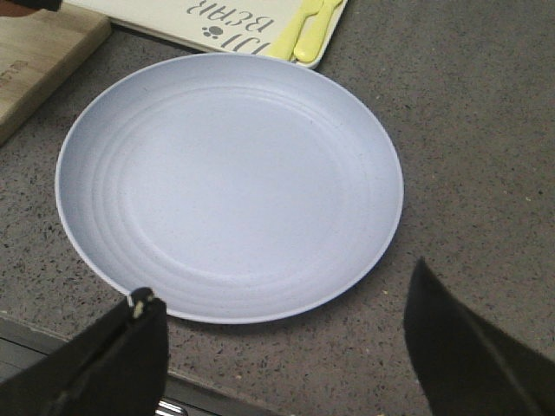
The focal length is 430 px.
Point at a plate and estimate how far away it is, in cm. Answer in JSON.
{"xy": [230, 182], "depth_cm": 31.3}
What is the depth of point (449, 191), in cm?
33.0
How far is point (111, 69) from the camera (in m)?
0.37
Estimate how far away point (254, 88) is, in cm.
35.8
